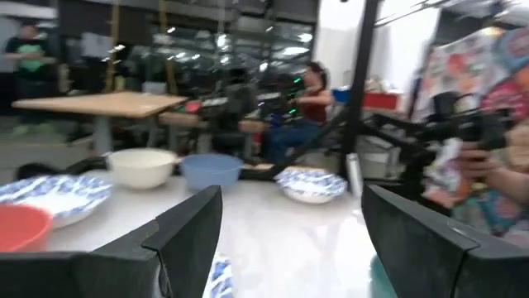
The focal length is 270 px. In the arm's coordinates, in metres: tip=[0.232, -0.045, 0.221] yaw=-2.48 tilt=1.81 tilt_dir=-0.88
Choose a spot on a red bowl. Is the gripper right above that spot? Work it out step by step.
Red bowl: pixel (26, 222)
Where the gripper would land: below the picture
Error right in the picture ≈ -0.323 m
Error up in the picture ≈ 0.243 m
Picture right, in the arm's axes = (cos(yaw), sin(yaw)) = (cos(-2.48), sin(-2.48)) = (-0.789, -0.614)
Picture up, in the arm's axes = (-sin(yaw), cos(yaw)) = (0.614, -0.789)
Move = error right · picture right + error up · picture up = -0.323 · (-0.789, -0.614) + 0.243 · (0.614, -0.789) = (0.404, 0.007) m
Goal = tip + move = (0.232, -0.045) + (0.404, 0.007) = (0.636, -0.038) m
Length of the move = √(0.404² + 0.007²) = 0.404 m
Lined up (within 0.02 m)? 0.404 ≥ 0.02, so no
